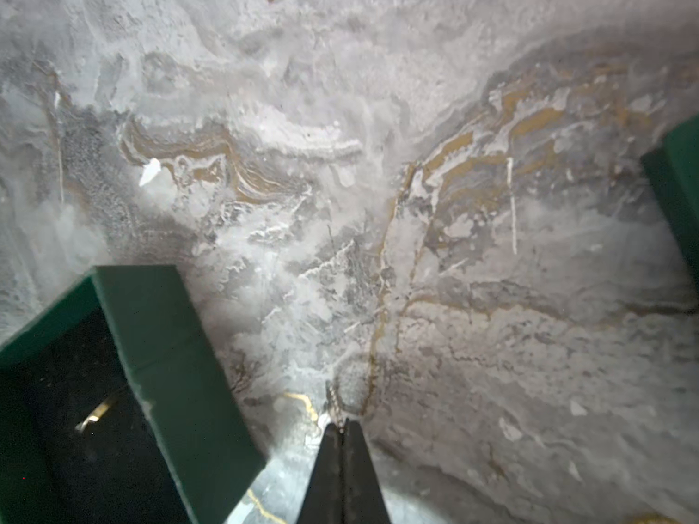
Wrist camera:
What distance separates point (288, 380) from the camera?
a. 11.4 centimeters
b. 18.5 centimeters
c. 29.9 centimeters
a
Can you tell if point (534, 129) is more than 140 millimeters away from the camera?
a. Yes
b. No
b
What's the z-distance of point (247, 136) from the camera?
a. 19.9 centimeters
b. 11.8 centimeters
b
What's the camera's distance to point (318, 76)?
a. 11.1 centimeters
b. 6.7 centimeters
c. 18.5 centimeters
a
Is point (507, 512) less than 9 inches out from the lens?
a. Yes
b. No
a
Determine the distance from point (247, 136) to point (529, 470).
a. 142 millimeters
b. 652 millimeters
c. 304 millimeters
a
